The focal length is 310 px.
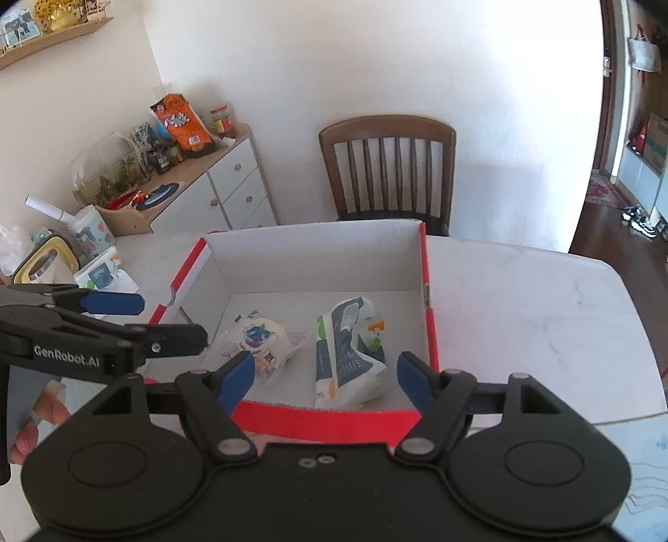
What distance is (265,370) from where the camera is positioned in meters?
0.340

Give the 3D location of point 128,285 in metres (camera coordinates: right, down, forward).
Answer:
(-0.389, 0.002, 0.521)

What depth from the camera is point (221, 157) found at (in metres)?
0.922

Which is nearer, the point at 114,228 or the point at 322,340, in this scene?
the point at 322,340

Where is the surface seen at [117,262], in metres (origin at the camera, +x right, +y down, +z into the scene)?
(-0.427, -0.046, 0.529)

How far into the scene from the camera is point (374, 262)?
0.371 m

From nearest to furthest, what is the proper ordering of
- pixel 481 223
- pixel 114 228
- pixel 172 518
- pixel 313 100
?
pixel 172 518, pixel 114 228, pixel 313 100, pixel 481 223

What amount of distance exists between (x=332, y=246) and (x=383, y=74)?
77.8 cm

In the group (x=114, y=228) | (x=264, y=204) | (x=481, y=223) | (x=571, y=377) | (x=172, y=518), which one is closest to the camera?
(x=172, y=518)

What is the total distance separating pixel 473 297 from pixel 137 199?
0.888m

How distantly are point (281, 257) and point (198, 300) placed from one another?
0.119 meters

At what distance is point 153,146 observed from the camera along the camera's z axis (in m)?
0.958

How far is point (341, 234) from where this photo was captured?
1.154 ft

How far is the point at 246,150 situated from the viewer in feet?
3.465

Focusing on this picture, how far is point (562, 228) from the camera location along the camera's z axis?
0.972m

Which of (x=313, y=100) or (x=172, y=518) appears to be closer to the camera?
(x=172, y=518)

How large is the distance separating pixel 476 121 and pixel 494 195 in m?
0.293

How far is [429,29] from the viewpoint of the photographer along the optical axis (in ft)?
2.136

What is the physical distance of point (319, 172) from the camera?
3.723 feet

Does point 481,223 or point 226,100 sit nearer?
point 226,100

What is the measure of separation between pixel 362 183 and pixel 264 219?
0.425 metres

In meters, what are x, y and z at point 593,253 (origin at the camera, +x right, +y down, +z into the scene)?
(1.631, -0.190, 1.383)

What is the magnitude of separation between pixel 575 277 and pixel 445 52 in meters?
0.772
